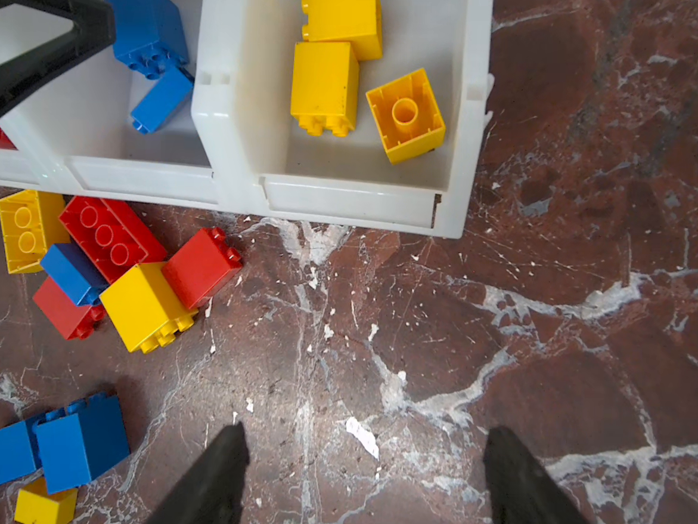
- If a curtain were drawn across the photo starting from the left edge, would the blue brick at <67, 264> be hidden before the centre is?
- Yes.
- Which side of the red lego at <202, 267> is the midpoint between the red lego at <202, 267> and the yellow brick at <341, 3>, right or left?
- Right.
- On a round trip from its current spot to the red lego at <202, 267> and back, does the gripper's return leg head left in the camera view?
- No.
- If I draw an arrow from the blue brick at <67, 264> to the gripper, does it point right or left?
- Right.
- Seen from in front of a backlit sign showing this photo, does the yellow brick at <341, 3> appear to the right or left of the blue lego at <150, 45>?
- Right.
